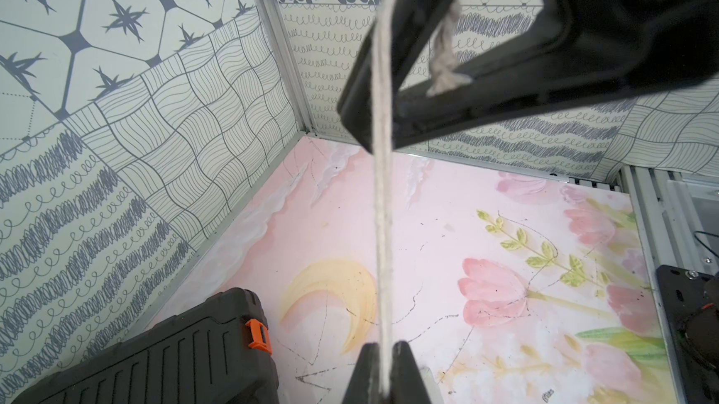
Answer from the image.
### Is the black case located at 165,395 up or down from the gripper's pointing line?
Move down.

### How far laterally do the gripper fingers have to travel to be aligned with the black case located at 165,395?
Best guess: 0.240 meters left.

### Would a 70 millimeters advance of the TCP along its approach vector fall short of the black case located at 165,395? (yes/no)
Yes

